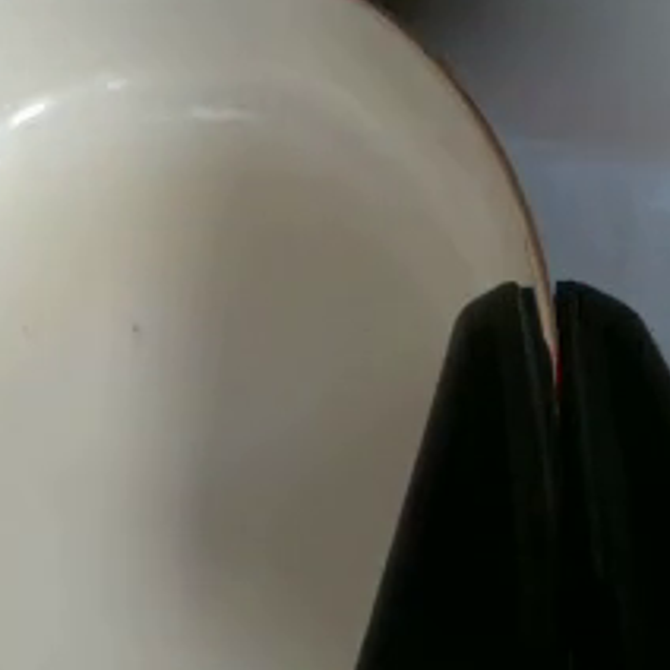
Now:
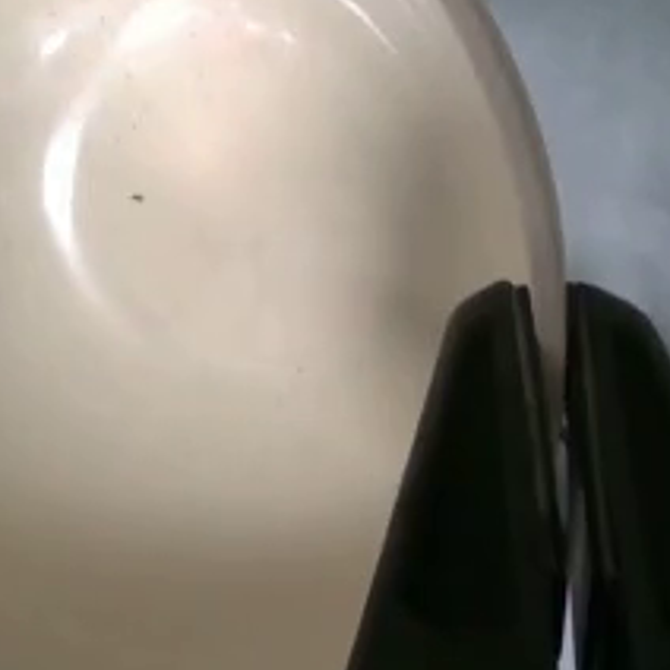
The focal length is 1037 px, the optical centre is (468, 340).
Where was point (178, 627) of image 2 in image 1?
out of view
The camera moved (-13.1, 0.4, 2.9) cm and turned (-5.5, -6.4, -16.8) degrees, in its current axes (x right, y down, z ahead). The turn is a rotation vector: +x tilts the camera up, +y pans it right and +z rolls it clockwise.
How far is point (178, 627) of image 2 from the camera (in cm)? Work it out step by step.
Match in image 1: out of view, so can't triangulate
Estimated depth: about 16.7 cm
